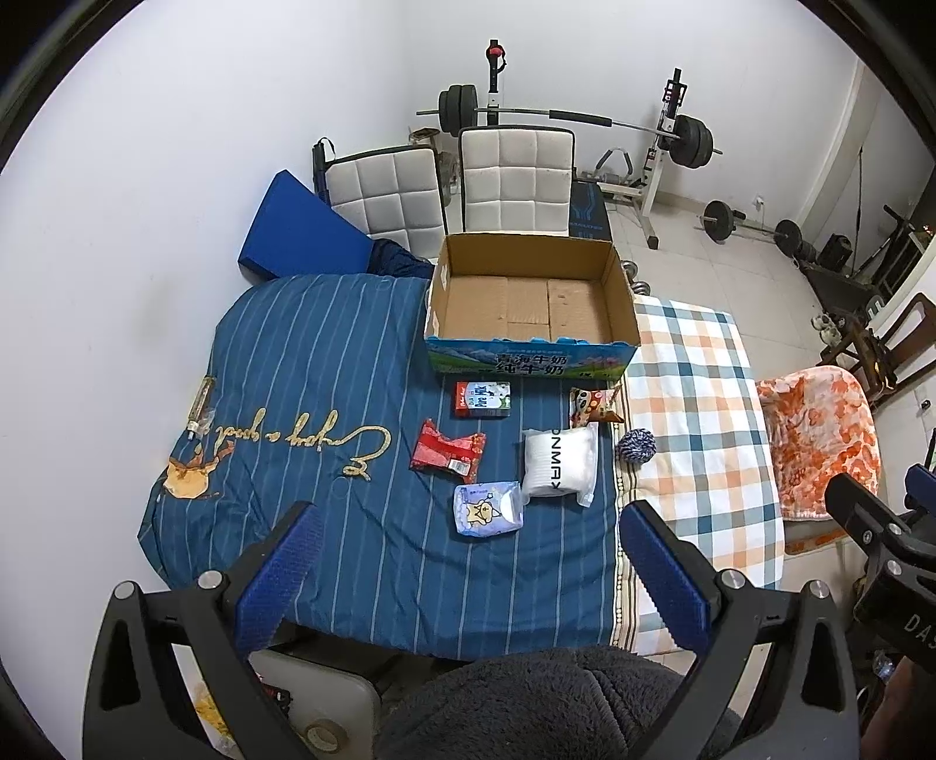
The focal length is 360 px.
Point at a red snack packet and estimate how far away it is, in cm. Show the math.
Pixel: (460, 455)
Opposite edges: (416, 443), (479, 459)
Apparent size = sqrt((479 - 416)^2 + (459 - 443)^2) = 65 px
Real size ≈ 9.9 cm
Distance = focal length * real size / apparent size = 360 * 9.9 / 65 = 54.8 cm
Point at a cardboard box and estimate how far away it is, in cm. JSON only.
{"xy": [515, 304], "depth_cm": 68.9}
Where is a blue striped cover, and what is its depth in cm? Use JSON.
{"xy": [320, 344], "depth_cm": 65.7}
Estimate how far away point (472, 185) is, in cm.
111.5
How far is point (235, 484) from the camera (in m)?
0.529
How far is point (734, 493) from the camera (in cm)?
48.8
